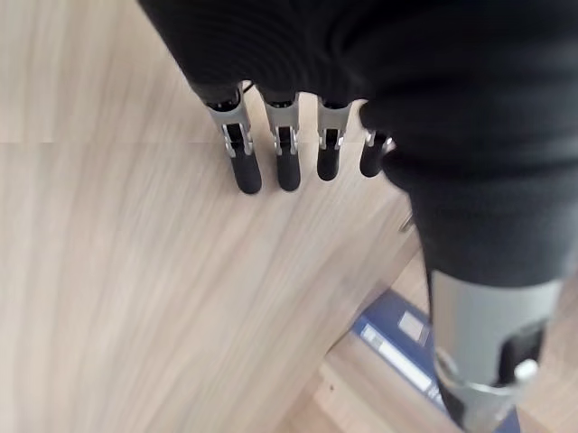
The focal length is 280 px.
So how far away from us is point 541,320 in this picture in inches?
Answer: Estimated at 2.6 in.
What's the range from the camera to point 239,41 in inches?
Answer: About 2.6 in from the camera.
closest to cam between point 426,197 and point 402,329?
Answer: Should be point 426,197.
Find the distance between point 430,266 and the camera. (in inches)
Answer: Maybe 3.0 in.
Not the pixel distance, the real one: how far is point 541,320 from point 426,197 in inches?
Answer: I'd say 1.6 in.
For this image, determine the depth of point 258,72. (in inches)
Answer: Maybe 2.9 in.
How far into the scene is point 202,38, counting from the camera in inches?
Answer: Somewhere near 2.6 in.
